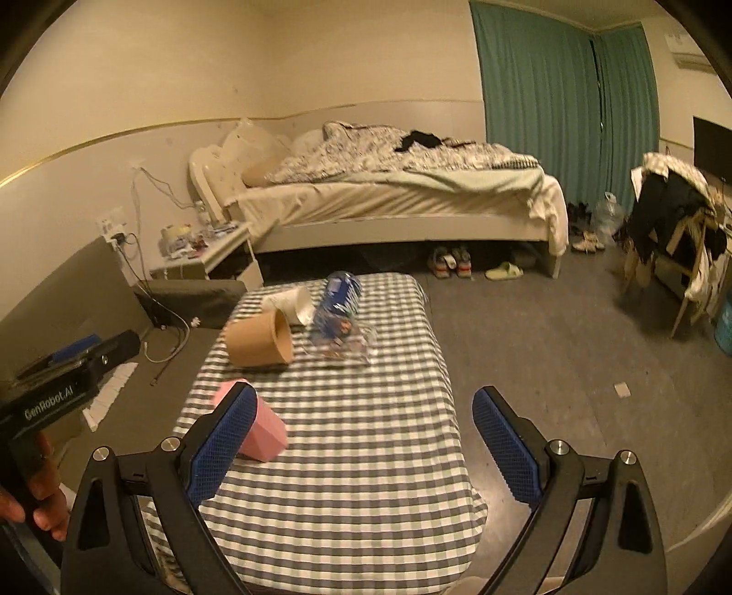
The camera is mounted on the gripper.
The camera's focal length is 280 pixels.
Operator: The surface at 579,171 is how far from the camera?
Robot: about 224.4 centimetres
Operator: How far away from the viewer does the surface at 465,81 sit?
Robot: about 197.5 centimetres
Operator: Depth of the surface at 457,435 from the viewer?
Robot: about 30.2 centimetres
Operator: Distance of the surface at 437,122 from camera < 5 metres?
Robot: yes
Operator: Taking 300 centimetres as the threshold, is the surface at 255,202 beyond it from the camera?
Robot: no
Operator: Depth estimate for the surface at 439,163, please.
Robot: about 132.2 centimetres
